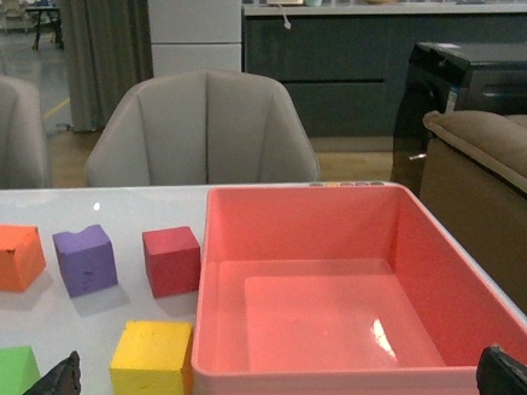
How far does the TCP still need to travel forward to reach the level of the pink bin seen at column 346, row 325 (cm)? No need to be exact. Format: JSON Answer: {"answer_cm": 34}
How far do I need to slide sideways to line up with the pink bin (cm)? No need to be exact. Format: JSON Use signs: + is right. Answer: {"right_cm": 13}
